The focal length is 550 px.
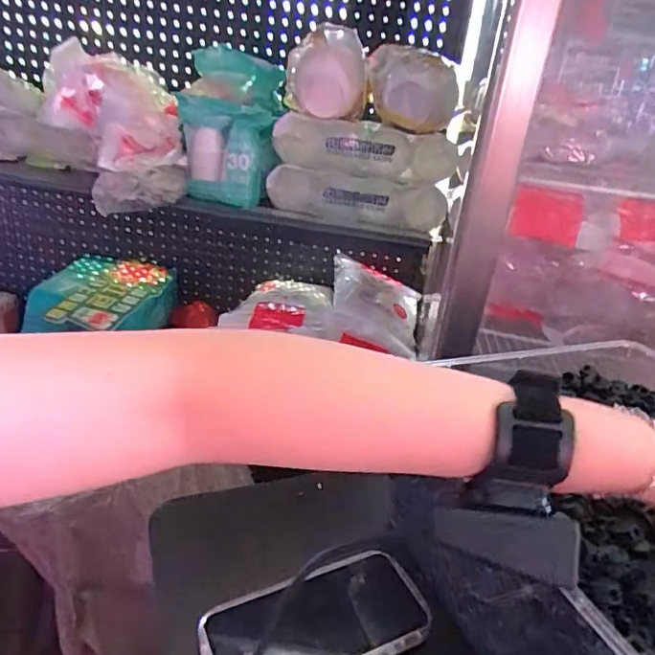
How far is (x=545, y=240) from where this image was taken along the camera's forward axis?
0.832 metres

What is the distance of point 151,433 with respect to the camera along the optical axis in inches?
9.80

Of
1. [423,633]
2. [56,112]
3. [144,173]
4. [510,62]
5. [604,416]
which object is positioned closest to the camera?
[604,416]

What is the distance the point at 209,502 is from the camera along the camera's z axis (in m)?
0.512

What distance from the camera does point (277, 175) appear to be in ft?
2.895

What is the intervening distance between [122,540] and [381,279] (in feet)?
2.190

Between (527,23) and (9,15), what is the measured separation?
38.55 inches

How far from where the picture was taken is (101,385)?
0.235 metres

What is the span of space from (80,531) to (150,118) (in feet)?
2.348

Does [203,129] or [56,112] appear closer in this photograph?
[203,129]

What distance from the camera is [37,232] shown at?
123.3 centimetres

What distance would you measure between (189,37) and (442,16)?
47.1 centimetres

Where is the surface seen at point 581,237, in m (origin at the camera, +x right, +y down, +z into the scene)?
(0.374, -0.132, 0.807)

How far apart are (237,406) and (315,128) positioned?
0.643m

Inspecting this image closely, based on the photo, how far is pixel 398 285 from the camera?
1101mm

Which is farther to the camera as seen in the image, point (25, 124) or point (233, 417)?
point (25, 124)

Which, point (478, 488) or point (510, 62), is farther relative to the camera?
point (510, 62)

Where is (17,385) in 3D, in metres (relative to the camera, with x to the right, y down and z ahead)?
(-0.127, 0.024, 0.225)

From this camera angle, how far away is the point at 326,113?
0.863m

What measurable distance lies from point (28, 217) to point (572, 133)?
111.0cm

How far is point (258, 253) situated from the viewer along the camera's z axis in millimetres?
1185

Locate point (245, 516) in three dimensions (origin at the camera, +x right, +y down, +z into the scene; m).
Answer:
(-0.078, 0.179, 0.519)

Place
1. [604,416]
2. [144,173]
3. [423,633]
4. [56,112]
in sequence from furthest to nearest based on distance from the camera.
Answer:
1. [56,112]
2. [144,173]
3. [423,633]
4. [604,416]
